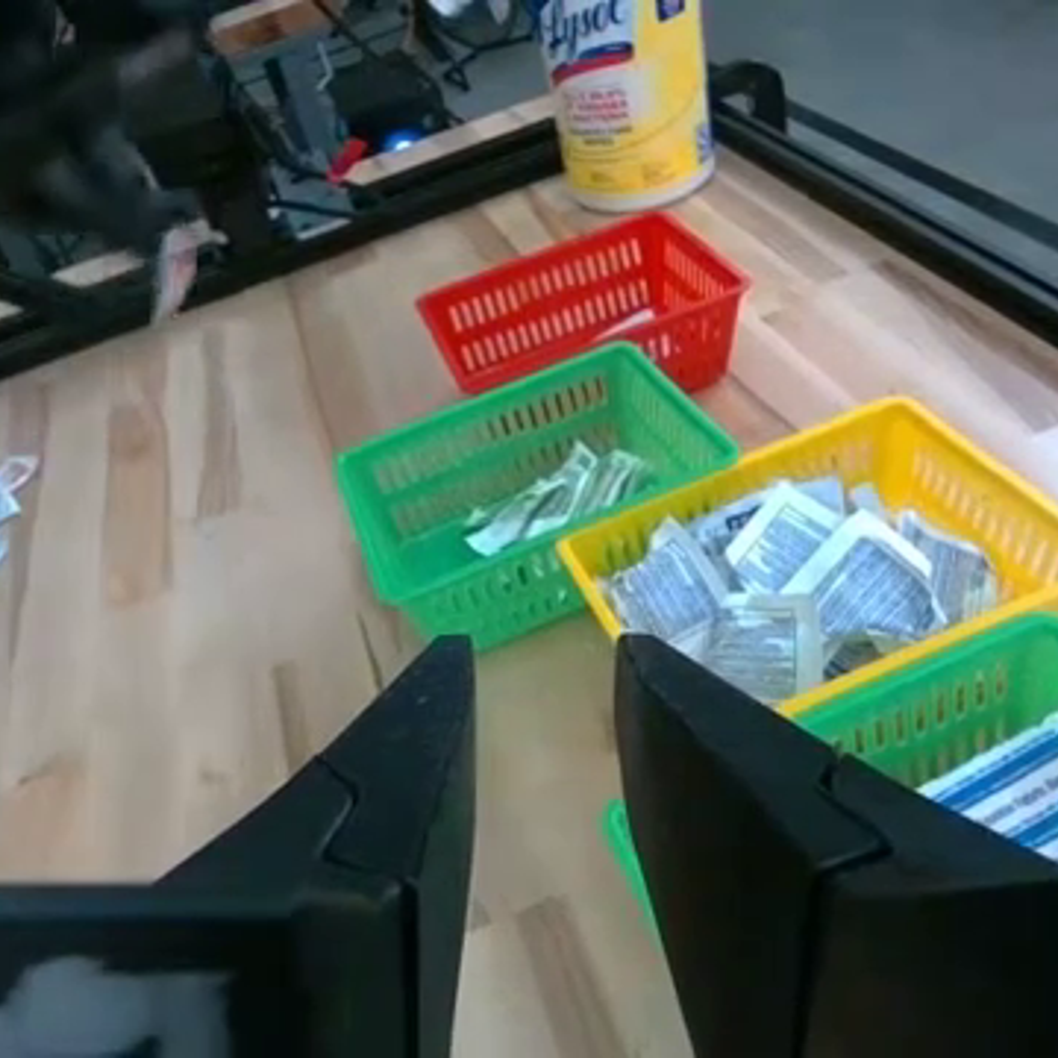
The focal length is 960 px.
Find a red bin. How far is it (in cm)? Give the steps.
Location: (633, 283)
Edges: (418, 304), (739, 300)
Size in pixels = sqrt((739 - 418)**2 + (304 - 300)**2) = 321 px
Physical size ~ 17.2 cm
Depth = focal length * physical size / size in pixels = 960 * 17.2 / 321 = 51.4 cm
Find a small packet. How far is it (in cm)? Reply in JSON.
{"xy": [777, 545], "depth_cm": 32.0}
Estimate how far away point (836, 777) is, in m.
0.07
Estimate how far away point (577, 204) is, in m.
0.69
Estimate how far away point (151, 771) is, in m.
0.40
